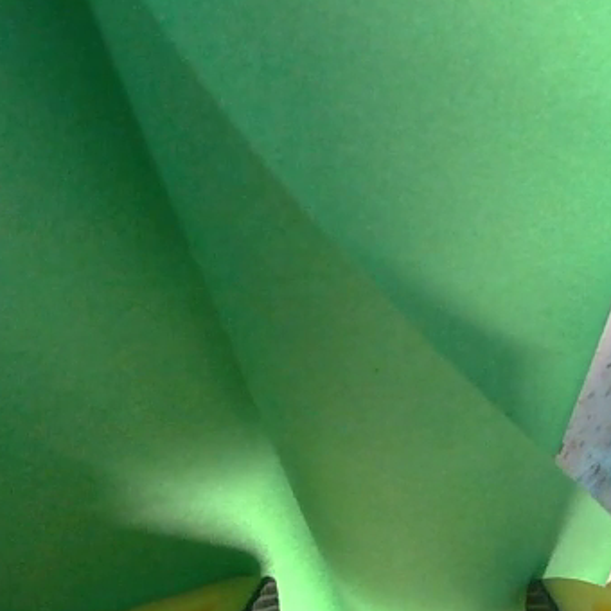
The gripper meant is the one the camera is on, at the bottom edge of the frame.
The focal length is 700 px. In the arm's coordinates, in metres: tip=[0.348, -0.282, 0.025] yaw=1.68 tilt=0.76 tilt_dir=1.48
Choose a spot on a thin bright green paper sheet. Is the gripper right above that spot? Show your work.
Thin bright green paper sheet: pixel (272, 205)
Spot straight below the gripper: (378, 591)
Error right in the image: about -0.005 m
Error up in the image: about 0.055 m
Image right, in the arm's axes = (cos(yaw), sin(yaw)) = (cos(1.68), sin(1.68)) = (-0.109, 0.994)
Image up, in the arm's axes = (-sin(yaw), cos(yaw)) = (-0.994, -0.109)
Move = error right * image right + error up * image up = -0.005 * (-0.109, 0.994) + 0.055 * (-0.994, -0.109) = (-0.054, -0.011) m
New position = tip + move = (0.348, -0.282) + (-0.054, -0.011) = (0.294, -0.293) m
Distance to move = sqrt((-0.054)^2 + (-0.011)^2) = 0.055 m
Lined up (within 0.02 m)? 0.055 >= 0.02, so no
